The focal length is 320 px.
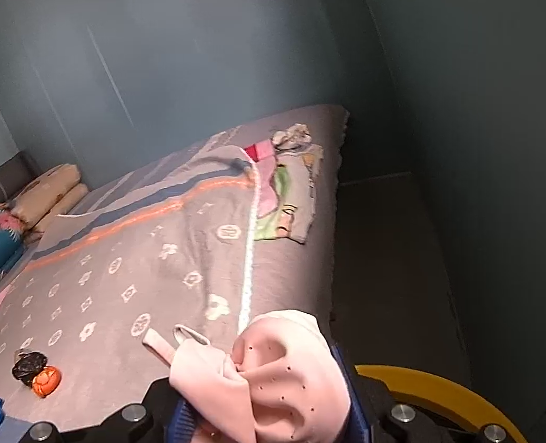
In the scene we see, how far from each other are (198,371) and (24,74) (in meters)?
2.696

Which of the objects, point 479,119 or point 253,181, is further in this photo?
point 253,181

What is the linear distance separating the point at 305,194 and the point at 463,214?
1.186ft

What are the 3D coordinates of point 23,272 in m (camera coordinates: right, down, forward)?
(-0.979, 0.159, 0.981)

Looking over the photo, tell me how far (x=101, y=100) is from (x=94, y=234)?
48.89 inches

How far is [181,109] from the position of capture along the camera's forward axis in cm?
169.4

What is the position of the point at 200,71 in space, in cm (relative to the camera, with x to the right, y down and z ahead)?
(-37.3, -80.5, 155.8)

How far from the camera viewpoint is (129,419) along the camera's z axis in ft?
0.221

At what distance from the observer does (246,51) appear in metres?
1.459

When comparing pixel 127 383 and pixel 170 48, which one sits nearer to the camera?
pixel 127 383

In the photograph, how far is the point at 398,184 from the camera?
1.528 metres

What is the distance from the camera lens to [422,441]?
2.32 inches

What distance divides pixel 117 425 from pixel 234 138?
1450 mm

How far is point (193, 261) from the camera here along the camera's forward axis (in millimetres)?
577

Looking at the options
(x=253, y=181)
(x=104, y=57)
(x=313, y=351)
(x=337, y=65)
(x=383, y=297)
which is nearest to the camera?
(x=313, y=351)

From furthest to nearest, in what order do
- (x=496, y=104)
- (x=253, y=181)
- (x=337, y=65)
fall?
1. (x=337, y=65)
2. (x=253, y=181)
3. (x=496, y=104)

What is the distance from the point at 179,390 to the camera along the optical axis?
8.1 centimetres

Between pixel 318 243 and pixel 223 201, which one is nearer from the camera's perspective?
pixel 318 243

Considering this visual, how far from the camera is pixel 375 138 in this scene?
1.562 metres

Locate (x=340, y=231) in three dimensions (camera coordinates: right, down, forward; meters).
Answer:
(0.285, 0.039, 1.360)

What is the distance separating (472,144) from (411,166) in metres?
1.172

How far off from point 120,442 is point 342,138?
1.327m

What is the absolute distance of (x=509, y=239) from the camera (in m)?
0.363
